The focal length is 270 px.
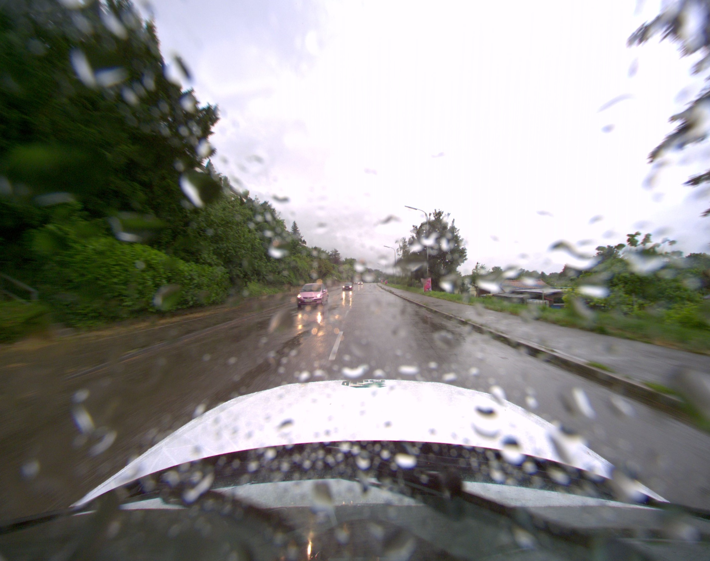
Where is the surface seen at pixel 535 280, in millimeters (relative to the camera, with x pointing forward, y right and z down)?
(27949, 18436, 111)

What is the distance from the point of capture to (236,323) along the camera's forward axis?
10639mm

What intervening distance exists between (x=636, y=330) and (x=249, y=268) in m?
16.8

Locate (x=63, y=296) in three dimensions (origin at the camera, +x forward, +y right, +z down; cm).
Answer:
(824, -920, 54)

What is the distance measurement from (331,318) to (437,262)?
102 ft

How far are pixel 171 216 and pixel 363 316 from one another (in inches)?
371

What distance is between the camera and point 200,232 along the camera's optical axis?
1511 cm

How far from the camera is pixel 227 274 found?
15157 mm

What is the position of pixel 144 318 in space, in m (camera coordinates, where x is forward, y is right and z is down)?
(10.62, -8.62, 1.55)

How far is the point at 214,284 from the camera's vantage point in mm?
14076

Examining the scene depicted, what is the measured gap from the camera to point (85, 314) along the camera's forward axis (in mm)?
8437

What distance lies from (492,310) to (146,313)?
1453 centimetres

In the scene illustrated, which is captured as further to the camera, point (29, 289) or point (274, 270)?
point (274, 270)

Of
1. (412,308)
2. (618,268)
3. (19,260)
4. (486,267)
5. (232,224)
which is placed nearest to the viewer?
(19,260)

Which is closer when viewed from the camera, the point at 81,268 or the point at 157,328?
the point at 81,268

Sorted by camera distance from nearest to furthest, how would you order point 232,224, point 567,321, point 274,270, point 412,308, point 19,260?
point 567,321, point 19,260, point 412,308, point 232,224, point 274,270

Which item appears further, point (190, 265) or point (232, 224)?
point (232, 224)

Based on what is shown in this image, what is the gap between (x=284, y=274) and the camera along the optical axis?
27971 mm

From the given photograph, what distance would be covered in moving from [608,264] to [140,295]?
29.7 metres

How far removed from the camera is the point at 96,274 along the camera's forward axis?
26.9 feet

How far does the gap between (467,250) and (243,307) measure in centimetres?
3509

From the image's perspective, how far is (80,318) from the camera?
27.0 ft

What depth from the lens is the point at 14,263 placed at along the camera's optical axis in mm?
8858
